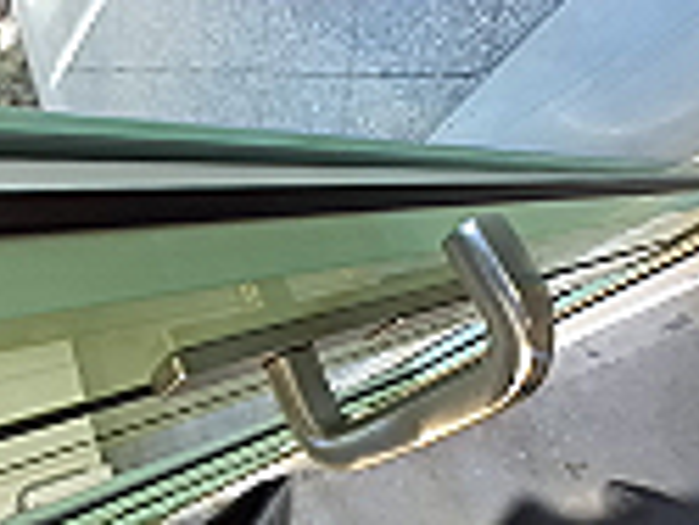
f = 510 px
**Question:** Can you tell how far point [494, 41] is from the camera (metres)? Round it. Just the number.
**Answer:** 1.01

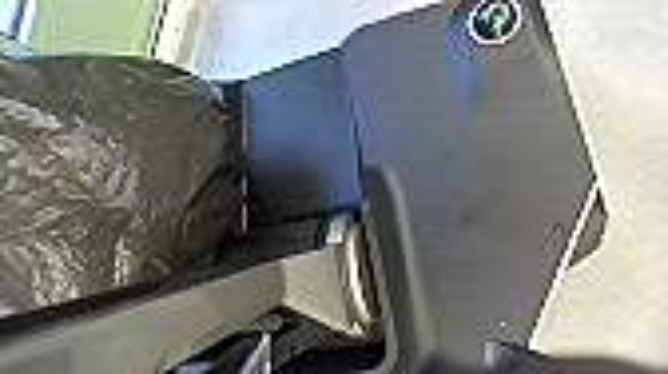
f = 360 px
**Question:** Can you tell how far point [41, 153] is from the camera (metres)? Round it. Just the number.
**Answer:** 0.26

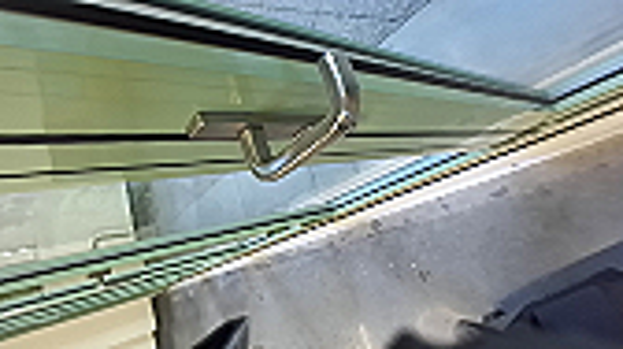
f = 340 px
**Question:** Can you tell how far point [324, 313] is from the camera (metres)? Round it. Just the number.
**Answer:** 1.88

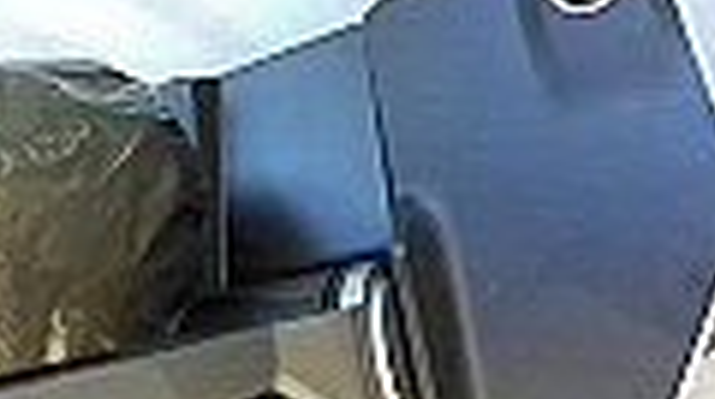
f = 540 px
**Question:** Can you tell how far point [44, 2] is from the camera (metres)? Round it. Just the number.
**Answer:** 1.01

